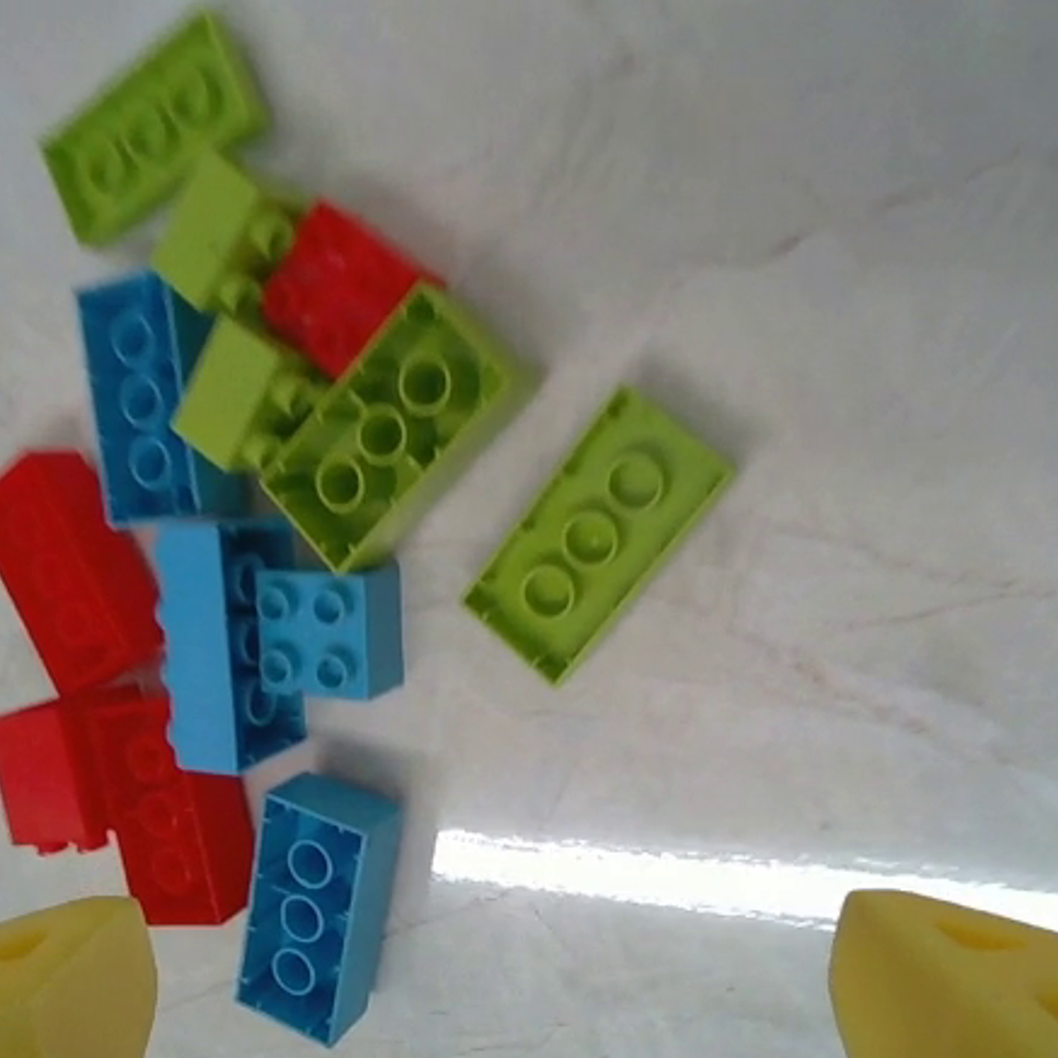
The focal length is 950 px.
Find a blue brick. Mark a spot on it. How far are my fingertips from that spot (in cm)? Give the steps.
Where the fingertips would meet: at (488, 943), depth ≈ 9.3 cm
Blue brick: at (325, 860), depth ≈ 25.1 cm
Ahead = object depth − fingertip depth = 25.1 − 9.3 = 15.8 cm
Right of the fingertips ≈ -4.0 cm
Down from the fingertips ≈ 3.8 cm
Distance = √(ahead² + right² + down²) = √(15.8² + (-4.0)² + 3.8²) = 16.7 cm
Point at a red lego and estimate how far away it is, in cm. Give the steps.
Position in the image: (78, 579)
Edges: (19, 459), (123, 672)
Apparent size = √((123 − 19)² + (672 − 459)²) = 237 px
Actual size ≈ 6.6 cm
Distance from the camera = focal length × actual size ÷ apparent size = 950 × 6.6 ÷ 237 = 26.5 cm
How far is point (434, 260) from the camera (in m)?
0.232
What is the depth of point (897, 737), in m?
0.204
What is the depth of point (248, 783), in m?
0.275
